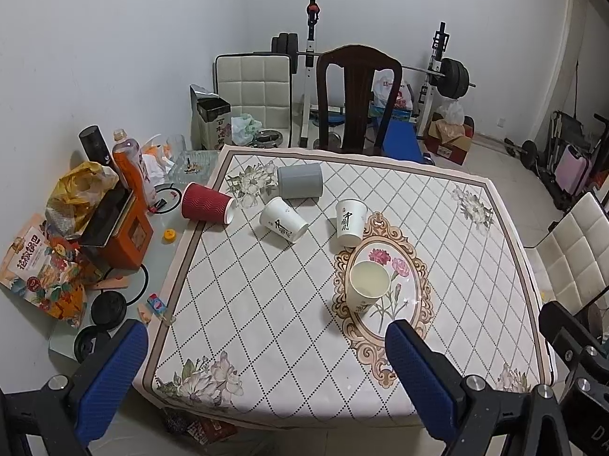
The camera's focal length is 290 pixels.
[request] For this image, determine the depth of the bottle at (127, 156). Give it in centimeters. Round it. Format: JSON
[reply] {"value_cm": 59}
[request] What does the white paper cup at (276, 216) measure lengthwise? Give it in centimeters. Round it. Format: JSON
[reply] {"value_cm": 10}
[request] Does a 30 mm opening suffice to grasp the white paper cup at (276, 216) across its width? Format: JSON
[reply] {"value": false}
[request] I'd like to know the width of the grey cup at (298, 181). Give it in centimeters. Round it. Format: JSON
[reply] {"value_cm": 10}
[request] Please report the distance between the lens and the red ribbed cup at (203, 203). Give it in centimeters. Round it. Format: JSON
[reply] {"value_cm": 62}
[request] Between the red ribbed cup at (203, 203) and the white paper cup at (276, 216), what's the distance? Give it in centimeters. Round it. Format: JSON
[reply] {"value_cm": 16}
